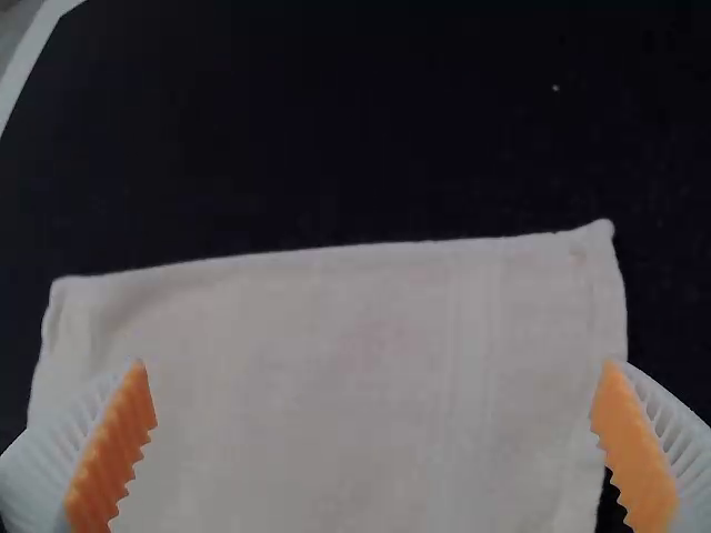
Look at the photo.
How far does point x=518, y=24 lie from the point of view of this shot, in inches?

About 13.2in

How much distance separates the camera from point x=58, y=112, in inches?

About 24.1in

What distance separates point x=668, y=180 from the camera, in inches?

About 10.2in

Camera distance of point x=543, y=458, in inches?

About 9.5in

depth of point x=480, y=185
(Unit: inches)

About 12.1in

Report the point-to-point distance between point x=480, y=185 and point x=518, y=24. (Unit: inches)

About 4.6in

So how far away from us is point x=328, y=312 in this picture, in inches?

About 12.8in

